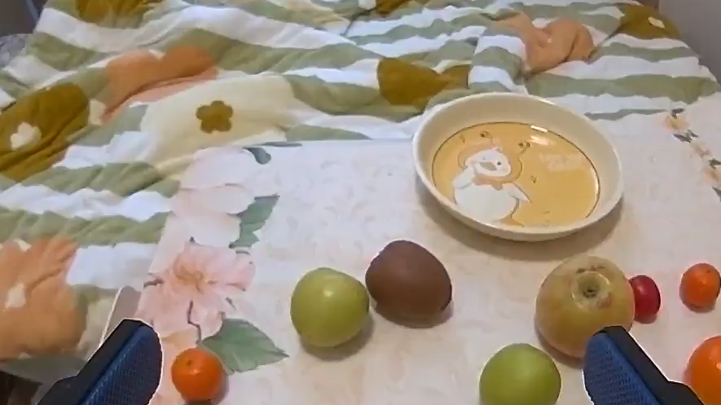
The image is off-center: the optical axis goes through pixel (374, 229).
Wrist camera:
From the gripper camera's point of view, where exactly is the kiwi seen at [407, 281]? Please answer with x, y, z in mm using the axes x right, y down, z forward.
(22, 69, 348)

